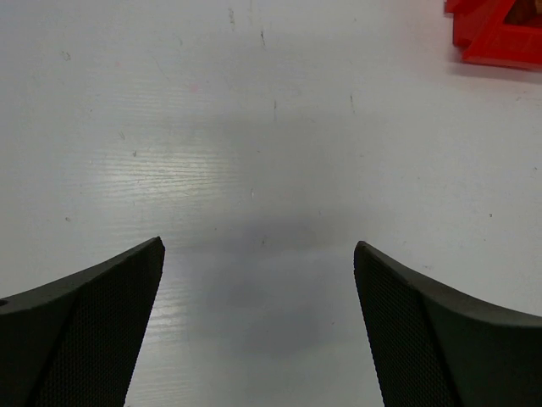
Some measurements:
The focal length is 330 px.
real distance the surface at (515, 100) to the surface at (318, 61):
7.4 in
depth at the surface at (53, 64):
9.1 in
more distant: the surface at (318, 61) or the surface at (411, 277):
the surface at (318, 61)
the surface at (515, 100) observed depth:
11.7 in
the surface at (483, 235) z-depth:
11.4 in
